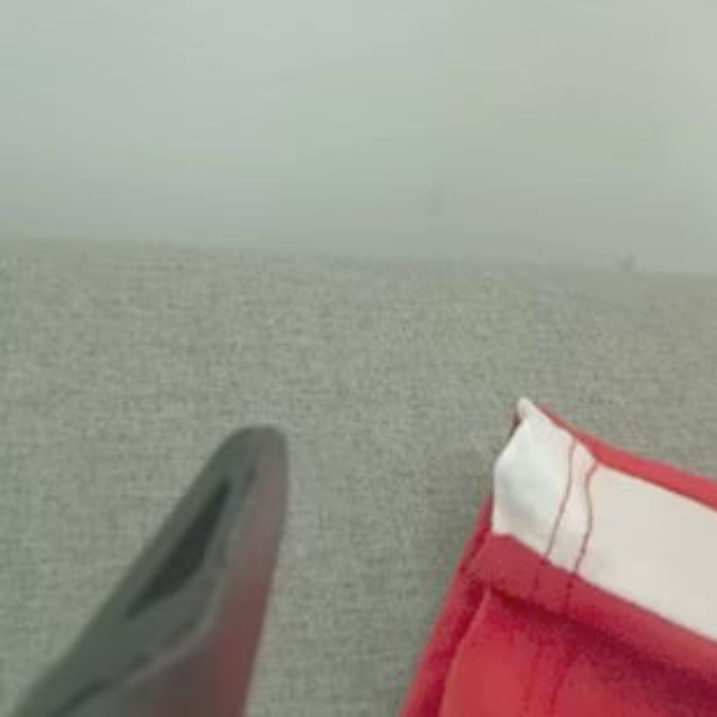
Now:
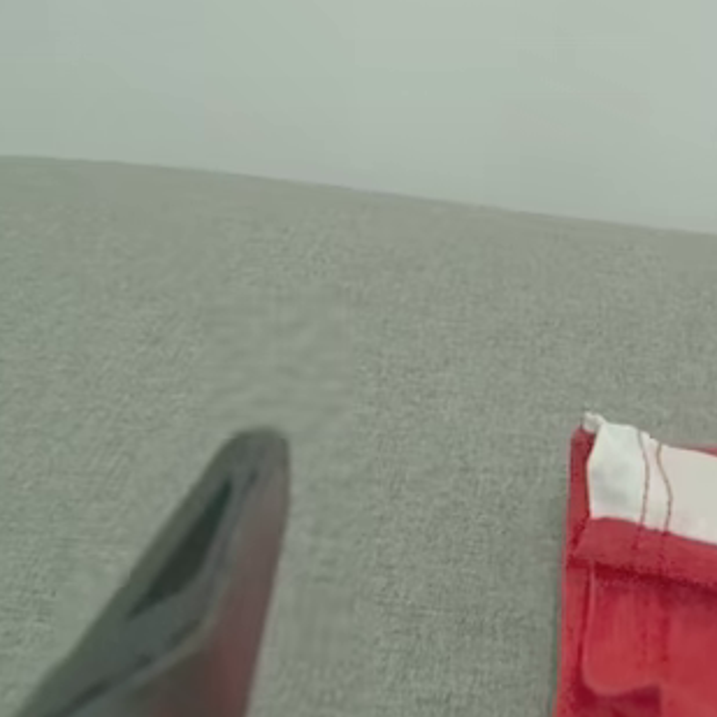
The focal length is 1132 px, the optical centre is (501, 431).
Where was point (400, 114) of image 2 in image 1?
out of view
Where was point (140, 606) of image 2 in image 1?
on the gripper
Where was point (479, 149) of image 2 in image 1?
out of view
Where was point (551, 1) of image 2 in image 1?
out of view
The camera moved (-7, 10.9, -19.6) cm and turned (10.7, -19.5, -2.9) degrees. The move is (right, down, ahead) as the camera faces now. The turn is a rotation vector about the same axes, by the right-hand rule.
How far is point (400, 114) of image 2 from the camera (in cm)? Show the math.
In image 1: out of view, so can't triangulate
Estimated depth ≈ 62.5 cm
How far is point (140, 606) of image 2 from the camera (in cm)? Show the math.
In image 1: it moves with the camera, so can't triangulate
Estimated depth ≈ 8.6 cm
